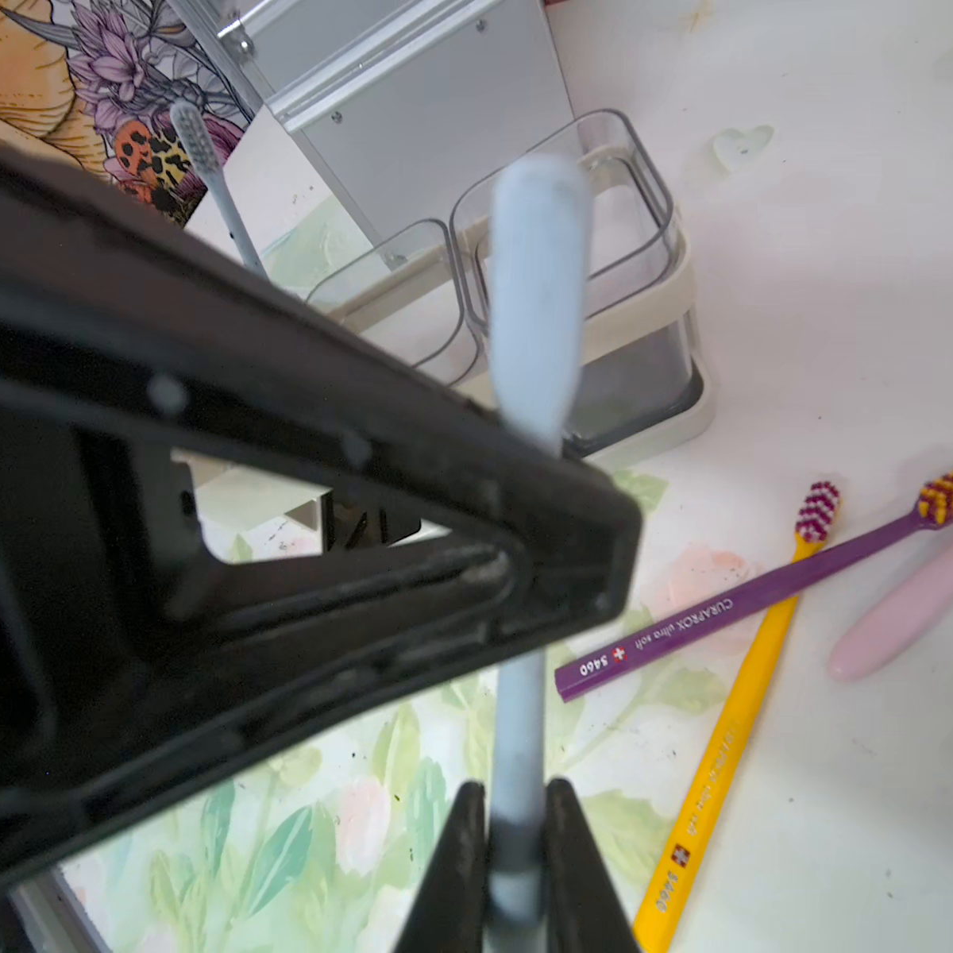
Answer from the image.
> How big is the gap between the gripper tips and the pale blue-grey toothbrush at (513, 741)?
About 0.8 inches.
